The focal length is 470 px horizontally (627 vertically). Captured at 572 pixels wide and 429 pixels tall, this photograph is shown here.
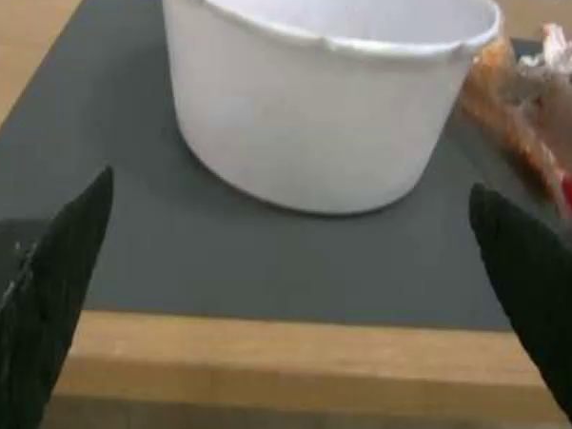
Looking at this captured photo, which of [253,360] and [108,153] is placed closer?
[253,360]

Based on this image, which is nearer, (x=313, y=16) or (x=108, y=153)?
(x=108, y=153)

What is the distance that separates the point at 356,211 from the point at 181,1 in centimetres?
13.9

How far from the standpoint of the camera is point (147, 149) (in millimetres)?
307

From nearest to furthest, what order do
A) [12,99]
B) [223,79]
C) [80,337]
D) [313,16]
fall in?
[80,337]
[223,79]
[12,99]
[313,16]

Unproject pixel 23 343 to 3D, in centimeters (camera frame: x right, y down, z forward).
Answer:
(-4.8, 1.8, 8.1)

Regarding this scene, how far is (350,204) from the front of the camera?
0.938 feet

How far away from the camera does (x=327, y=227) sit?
0.925 ft

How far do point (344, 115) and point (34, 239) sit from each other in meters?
0.183

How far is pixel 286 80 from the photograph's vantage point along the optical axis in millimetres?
237

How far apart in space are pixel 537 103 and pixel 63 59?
0.420 meters

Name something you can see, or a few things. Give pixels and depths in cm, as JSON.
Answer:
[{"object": "bowl", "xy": [330, 71], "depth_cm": 23.2}]

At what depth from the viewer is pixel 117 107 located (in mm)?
337

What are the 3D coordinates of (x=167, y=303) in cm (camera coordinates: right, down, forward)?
(-5.9, 3.3, 22.5)

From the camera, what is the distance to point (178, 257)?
0.246 meters

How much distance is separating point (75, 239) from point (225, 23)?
0.151m

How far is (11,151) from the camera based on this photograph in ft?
0.928

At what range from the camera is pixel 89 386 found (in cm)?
20.7
